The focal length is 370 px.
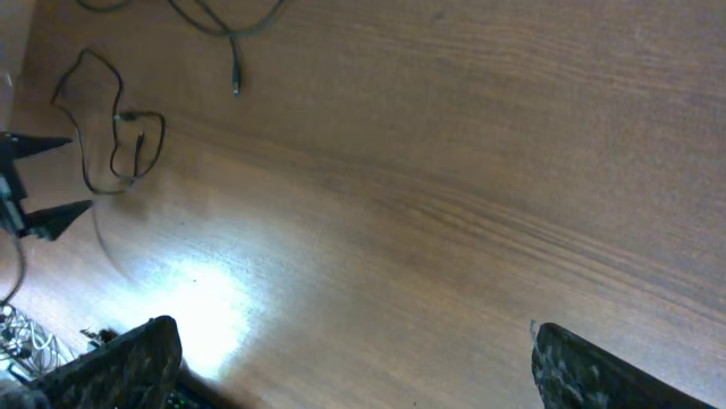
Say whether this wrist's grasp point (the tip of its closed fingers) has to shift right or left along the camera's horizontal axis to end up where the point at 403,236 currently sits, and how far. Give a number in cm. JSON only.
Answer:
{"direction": "right", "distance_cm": 4.7}

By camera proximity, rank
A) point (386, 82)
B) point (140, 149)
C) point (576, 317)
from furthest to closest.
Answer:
point (140, 149), point (386, 82), point (576, 317)

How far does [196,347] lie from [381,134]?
37.7 centimetres

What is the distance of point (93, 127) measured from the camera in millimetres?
585

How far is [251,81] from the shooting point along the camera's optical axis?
1.568 feet

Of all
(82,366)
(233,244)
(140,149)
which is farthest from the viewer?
(140,149)

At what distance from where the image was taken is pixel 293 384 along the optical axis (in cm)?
44.3

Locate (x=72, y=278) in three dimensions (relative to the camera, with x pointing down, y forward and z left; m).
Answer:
(0.122, 0.594, 0.469)

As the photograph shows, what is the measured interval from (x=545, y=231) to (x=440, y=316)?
13.4 centimetres

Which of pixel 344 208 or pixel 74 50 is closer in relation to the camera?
pixel 344 208

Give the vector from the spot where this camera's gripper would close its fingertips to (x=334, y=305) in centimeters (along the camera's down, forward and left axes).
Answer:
(8.2, 33.2, 2.9)

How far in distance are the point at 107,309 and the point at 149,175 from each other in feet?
0.726

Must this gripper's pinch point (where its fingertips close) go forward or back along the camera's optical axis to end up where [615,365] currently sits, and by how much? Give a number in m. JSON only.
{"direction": "back", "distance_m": 0.026}

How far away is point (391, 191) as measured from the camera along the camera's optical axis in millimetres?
406

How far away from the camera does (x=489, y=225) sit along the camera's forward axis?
36.8 centimetres

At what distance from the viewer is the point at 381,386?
404 millimetres

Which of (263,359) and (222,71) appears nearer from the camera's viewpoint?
(263,359)

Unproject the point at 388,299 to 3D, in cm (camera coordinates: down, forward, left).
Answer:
(10.4, 40.4, -3.2)

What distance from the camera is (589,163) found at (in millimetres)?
339

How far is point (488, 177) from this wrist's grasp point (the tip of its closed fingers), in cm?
31.0

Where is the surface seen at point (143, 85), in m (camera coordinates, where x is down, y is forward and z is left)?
(-0.177, 0.548, 0.324)

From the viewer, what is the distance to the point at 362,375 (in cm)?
41.2

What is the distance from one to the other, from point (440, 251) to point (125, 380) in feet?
1.112

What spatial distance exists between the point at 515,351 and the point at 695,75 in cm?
29.1

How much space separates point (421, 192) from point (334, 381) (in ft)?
0.784

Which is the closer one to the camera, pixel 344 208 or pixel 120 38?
pixel 344 208

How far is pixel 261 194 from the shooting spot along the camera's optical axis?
18.38 inches
